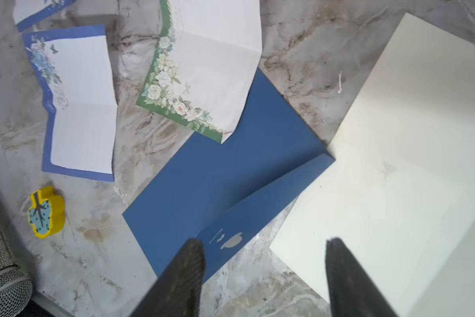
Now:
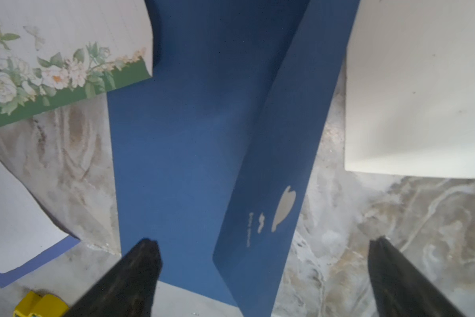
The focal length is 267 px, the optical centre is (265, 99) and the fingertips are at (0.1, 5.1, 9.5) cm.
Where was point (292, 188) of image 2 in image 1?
[242, 235]
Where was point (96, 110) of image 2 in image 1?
[183, 133]
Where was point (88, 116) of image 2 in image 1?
[177, 132]
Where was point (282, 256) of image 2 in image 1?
[212, 271]
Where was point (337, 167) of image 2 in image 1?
[266, 243]
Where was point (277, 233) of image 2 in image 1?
[221, 252]
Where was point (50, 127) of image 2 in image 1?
[156, 121]
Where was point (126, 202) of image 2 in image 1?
[158, 182]
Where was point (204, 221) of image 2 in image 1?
[187, 222]
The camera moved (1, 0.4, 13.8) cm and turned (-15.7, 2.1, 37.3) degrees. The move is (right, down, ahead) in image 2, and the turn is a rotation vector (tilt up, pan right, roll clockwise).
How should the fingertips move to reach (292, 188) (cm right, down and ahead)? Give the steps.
Match in image 1: (242, 235)
Lens distortion: small, but non-square pixels can throw off triangulation
Depth by eye ≈ 12.2 cm
Right of the camera ≈ 1.2 cm
Down from the camera ≈ 3.8 cm
Offset = (right, down, depth) - fingertips = (1.2, 3.8, 12.2) - (0.1, 5.1, 9.5) = (1.1, -1.3, 2.7) cm
Between the fingers? no
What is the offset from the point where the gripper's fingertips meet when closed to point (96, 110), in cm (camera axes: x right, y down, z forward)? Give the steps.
Match in image 1: (183, 133)
Lens distortion: small
Corrected for the turn = (183, 133) rotated by (15.7, -2.1, -37.3) degrees = (189, 110)
Parallax in x = 189 - 96 = 93 px
Pixels from centre = 189 - 265 = -76 px
Depth = (focal length · move right - pixels from centre · move ahead) / parallax = (267 · 1 - (-76) · 13.8) / 93 = (267 - (-1048.8)) / 93 = 1315.8 / 93 = 14.1 cm
Right of the camera = (x - centre x) · depth / focal length = (96 - 265) · 14.1 / 267 = -8.9 cm
Down from the camera = (y - centre y) · depth / focal length = (110 - 99) · 14.1 / 267 = 0.6 cm
Offset = (right, down, depth) - fingertips = (-8.9, 0.6, 14.1) - (0.1, 5.1, 9.5) = (-9.0, -4.5, 4.6) cm
Between the fingers? no
